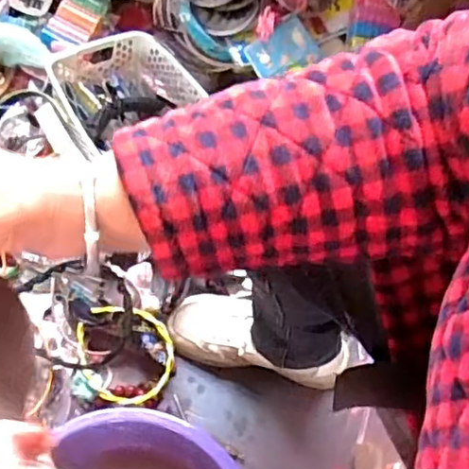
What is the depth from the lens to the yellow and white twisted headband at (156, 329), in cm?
79.0
